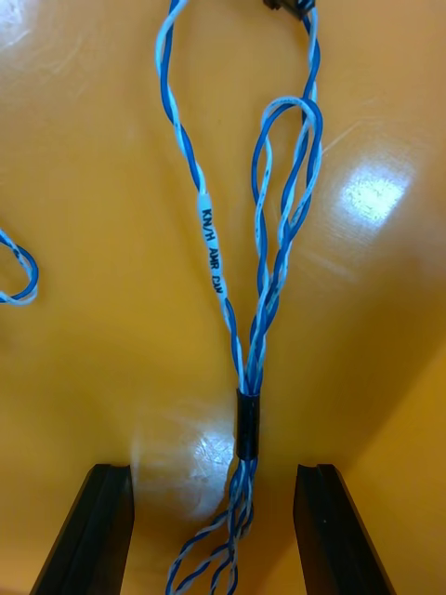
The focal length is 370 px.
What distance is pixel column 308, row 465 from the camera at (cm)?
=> 10.5
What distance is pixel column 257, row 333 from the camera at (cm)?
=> 8.7
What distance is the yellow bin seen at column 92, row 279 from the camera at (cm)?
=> 8.1
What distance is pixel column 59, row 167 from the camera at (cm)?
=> 7.3
